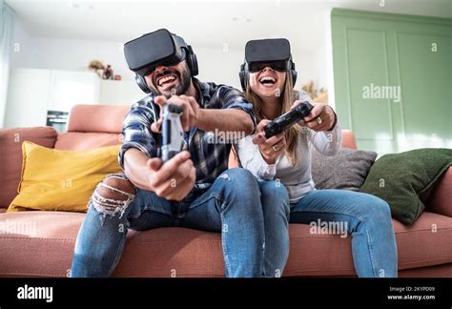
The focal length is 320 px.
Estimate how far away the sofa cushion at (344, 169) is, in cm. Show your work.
Edges: (312, 155), (376, 158)
Actual span ≈ 22.9 cm
Span in the image = √((376 - 312)² + (158 - 155)²) = 64 px
Depth = focal length · actual span / span in the image = 320 · 22.9 / 64 = 114.5 cm
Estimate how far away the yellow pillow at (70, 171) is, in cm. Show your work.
Edges: (22, 167), (120, 171)
Actual span ≈ 34.4 cm
Span in the image = √((120 - 22)² + (171 - 167)²) = 98 px
Depth = focal length · actual span / span in the image = 320 · 34.4 / 98 = 112.3 cm
